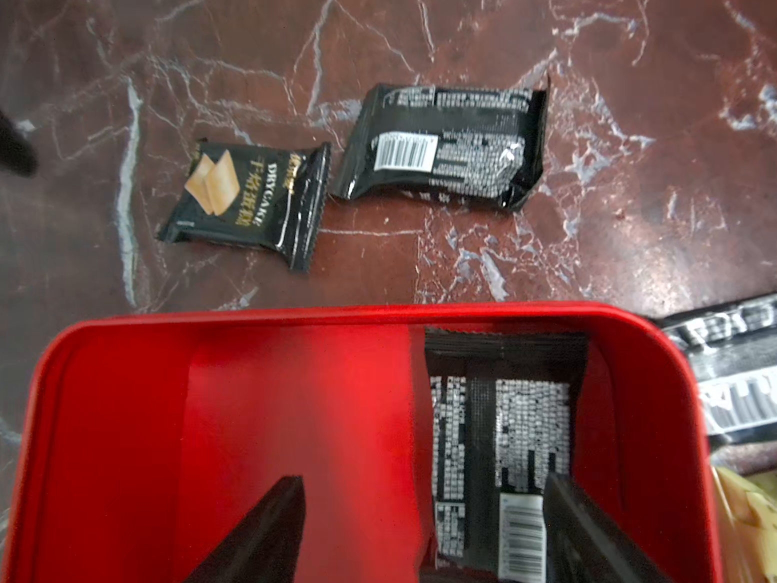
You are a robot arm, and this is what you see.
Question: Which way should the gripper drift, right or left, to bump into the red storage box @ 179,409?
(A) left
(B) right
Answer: (A)

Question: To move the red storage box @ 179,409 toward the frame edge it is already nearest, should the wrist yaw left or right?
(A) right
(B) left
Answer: (A)

